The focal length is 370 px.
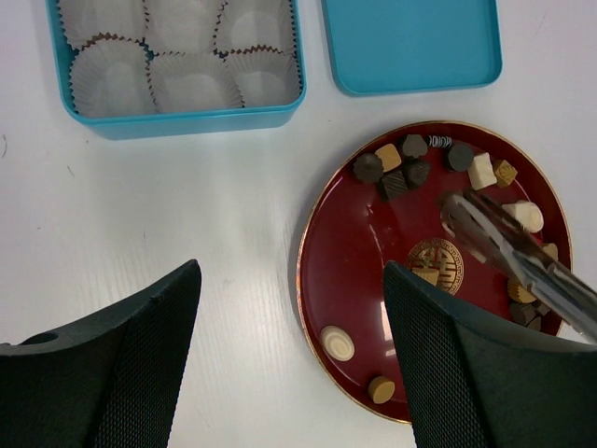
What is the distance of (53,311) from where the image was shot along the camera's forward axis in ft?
1.031

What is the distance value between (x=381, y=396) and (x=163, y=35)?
392mm

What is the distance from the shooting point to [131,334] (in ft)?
0.284

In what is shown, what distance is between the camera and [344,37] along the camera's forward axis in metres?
0.359

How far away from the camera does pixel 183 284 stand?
126 mm

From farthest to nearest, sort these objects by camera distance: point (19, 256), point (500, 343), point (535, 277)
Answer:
point (19, 256) → point (535, 277) → point (500, 343)

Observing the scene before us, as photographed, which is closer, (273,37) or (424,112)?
(273,37)

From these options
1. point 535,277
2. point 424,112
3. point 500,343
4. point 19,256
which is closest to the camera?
point 500,343

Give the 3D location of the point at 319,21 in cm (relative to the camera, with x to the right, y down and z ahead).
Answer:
(2.0, -20.0, 35.4)

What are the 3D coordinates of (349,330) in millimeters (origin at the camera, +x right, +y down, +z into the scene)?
(50, 104, 363)

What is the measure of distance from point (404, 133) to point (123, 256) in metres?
0.285

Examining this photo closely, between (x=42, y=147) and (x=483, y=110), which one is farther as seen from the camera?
(x=483, y=110)

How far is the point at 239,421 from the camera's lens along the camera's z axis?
1.141 ft

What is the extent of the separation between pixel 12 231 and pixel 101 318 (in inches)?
11.48

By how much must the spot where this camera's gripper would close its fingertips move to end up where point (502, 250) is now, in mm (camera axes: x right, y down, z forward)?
(144, -1, 103)

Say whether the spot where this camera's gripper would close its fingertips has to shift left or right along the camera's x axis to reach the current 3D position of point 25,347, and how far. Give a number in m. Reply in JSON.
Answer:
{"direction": "left", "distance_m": 0.049}

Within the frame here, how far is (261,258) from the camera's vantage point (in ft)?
1.144

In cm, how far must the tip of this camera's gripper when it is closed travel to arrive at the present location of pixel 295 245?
20.5

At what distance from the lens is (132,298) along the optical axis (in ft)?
0.346

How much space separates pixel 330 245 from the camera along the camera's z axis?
1.167 feet

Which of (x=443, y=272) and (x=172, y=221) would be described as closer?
(x=172, y=221)

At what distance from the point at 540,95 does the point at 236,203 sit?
35.8 centimetres

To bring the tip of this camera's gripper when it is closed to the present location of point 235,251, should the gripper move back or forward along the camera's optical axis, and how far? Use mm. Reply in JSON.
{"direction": "forward", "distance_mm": 194}

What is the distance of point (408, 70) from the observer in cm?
37.3

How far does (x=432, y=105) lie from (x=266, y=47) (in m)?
0.183

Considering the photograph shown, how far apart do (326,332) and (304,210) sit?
11.9 centimetres

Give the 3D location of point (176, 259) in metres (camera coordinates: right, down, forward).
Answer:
(-0.112, 0.031, 0.333)
